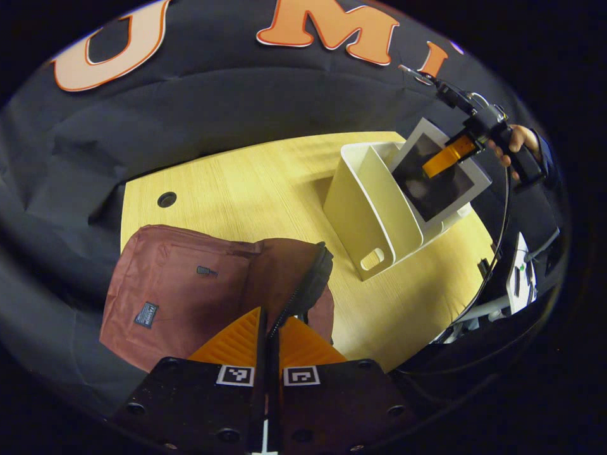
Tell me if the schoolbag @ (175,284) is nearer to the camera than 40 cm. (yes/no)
Yes.
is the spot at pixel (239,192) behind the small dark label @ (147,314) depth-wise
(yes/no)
Yes.
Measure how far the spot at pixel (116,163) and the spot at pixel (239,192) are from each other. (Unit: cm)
About 36.5 cm.
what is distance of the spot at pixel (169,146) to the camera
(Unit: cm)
About 39.3 cm.
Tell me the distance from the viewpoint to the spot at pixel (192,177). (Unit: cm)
About 48.9 cm.
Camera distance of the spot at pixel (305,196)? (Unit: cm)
About 50.9 cm.
